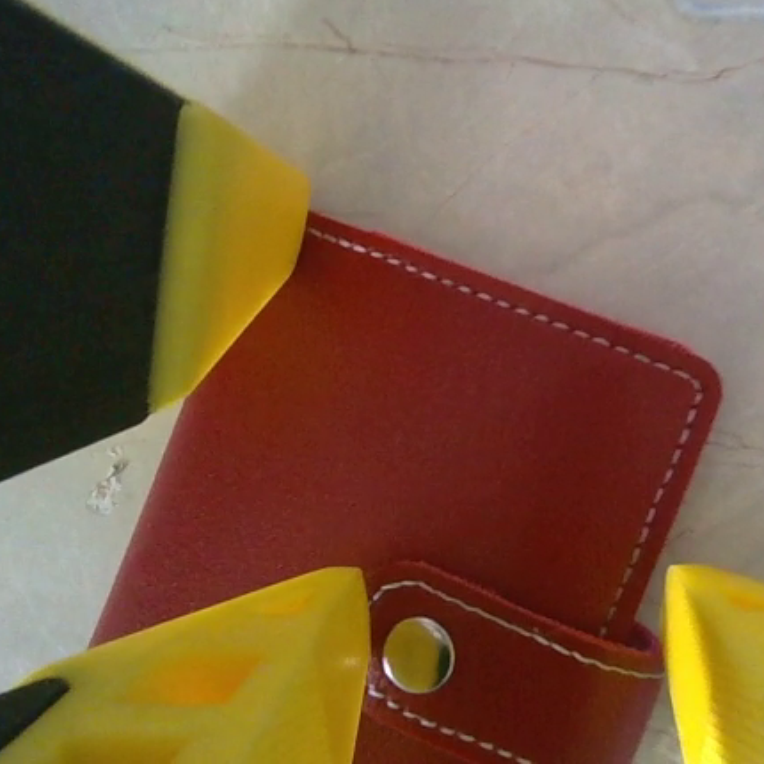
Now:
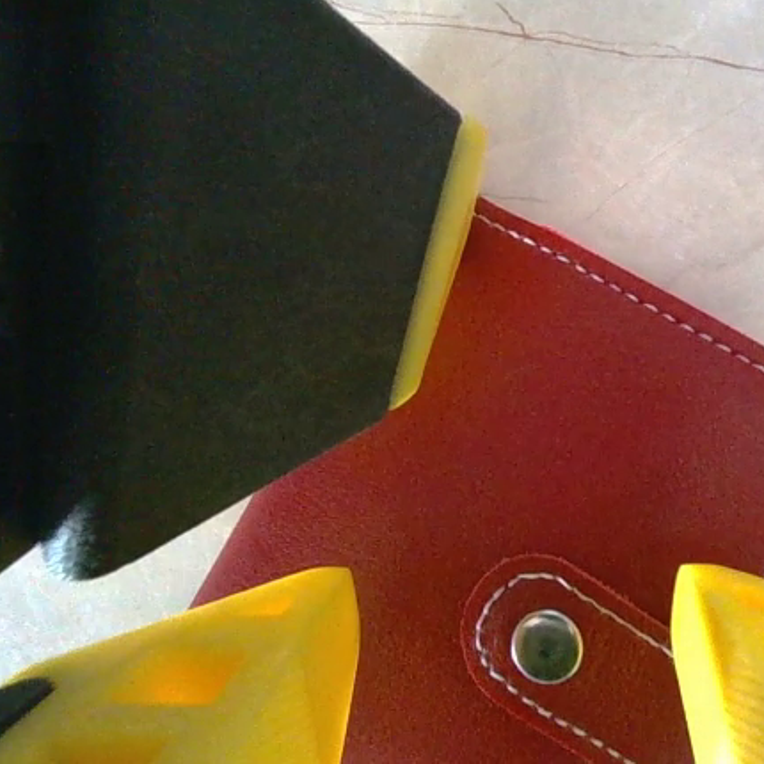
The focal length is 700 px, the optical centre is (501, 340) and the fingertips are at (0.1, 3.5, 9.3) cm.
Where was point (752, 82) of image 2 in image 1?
[573, 80]
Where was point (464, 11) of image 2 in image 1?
[293, 29]
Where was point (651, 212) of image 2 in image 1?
[482, 217]
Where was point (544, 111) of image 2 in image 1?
[374, 123]
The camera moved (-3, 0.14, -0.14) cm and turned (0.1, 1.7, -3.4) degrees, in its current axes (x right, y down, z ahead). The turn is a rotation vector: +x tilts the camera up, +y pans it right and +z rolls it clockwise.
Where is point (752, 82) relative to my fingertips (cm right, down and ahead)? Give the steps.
In image 1: (573, 80)
Lens distortion: small
Corrected for the turn = (573, 80) rotated by (-0.1, -1.7, 3.4) degrees = (567, 86)
Shift in x = 567 − 752 = -185 px
Pixels from centre = 567 − 501 = 66 px
Depth = (focal length × move right − pixels from centre × move ahead) / shift = (700 × (-3) − 66 × (-0.14)) / (-185) = (-2100 − (-9.24)) / (-185) = -2090.76 / (-185) = 11.3 cm
Right of the camera = (x − centre x) × depth / focal length = (752 − 501) × 11.3 / 700 = 4.1 cm
Down from the camera = (y − centre y) × depth / focal length = (82 − 340) × 11.3 / 700 = -4.2 cm
From the fingertips = (right, down, depth) − fingertips = (4.1, -4.2, 11.3) − (0.1, 3.5, 9.3) = (4.0, -7.7, 2.0) cm
Between the fingers? no
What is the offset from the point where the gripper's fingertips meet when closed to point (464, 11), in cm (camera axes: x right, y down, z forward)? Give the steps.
In image 1: (293, 29)
Lens distortion: small
Corrected for the turn = (293, 29) rotated by (-0.1, -1.7, 3.4) degrees = (289, 15)
Shift in x = 289 − 464 = -175 px
Pixels from centre = 289 − 501 = -212 px
Depth = (focal length × move right − pixels from centre × move ahead) / shift = (700 × (-3) − (-212) × (-0.14)) / (-175) = (-2100 − 29.68) / (-175) = -2129.68 / (-175) = 12.2 cm
Right of the camera = (x − centre x) × depth / focal length = (464 − 501) × 12.2 / 700 = -0.6 cm
Down from the camera = (y − centre y) × depth / focal length = (11 − 340) × 12.2 / 700 = -5.7 cm
From the fingertips = (right, down, depth) − fingertips = (-0.6, -5.7, 12.2) − (0.1, 3.5, 9.3) = (-0.7, -9.2, 2.9) cm
Between the fingers? no
